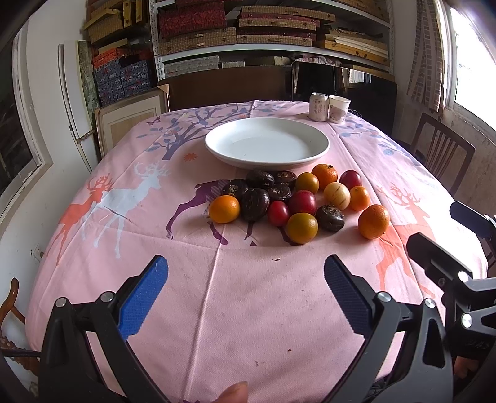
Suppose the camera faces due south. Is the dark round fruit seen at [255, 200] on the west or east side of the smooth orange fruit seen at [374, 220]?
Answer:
east
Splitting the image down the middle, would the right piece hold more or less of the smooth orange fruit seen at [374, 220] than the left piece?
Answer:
more
